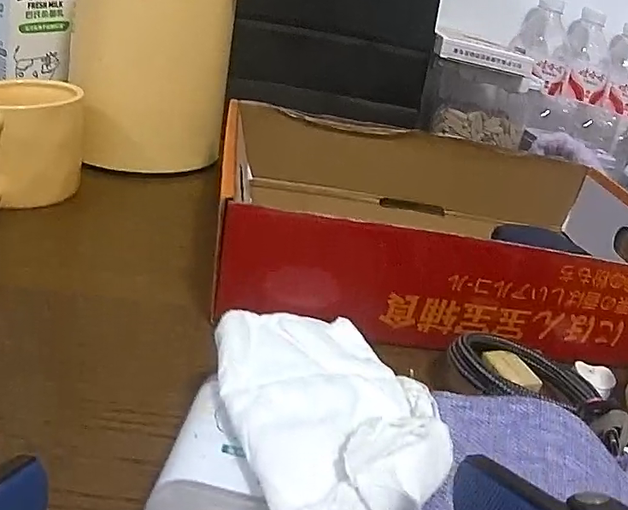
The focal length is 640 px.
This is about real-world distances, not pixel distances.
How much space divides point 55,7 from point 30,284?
330 millimetres

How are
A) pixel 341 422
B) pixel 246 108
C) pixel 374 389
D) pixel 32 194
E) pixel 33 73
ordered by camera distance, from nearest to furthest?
pixel 341 422 < pixel 374 389 < pixel 32 194 < pixel 246 108 < pixel 33 73

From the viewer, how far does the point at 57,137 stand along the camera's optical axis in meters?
0.41

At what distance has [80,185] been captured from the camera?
18.19 inches

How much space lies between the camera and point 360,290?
31.6 cm

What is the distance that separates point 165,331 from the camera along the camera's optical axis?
311 millimetres

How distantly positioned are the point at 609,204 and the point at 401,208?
18.1 cm

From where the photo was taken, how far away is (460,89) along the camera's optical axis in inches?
24.80

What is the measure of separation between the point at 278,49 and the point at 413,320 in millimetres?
386

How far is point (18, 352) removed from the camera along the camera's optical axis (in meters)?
0.27

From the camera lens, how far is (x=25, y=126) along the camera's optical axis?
385mm

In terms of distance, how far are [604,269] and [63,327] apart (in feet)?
0.93

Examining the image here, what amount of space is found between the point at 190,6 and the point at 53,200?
182mm

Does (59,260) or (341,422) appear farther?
(59,260)

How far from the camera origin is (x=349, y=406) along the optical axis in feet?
0.66

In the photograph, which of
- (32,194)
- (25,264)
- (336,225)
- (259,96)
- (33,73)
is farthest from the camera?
(259,96)

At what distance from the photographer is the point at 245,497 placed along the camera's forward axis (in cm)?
16.5

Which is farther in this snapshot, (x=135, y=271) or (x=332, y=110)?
(x=332, y=110)

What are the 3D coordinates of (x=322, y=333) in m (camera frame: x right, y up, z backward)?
(0.003, -0.030, -0.241)

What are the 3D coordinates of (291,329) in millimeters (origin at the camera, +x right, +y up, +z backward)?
(-8, -28, -239)

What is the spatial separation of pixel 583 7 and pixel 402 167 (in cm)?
40.8

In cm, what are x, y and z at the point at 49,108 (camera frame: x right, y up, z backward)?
(-17.3, 10.0, -39.1)
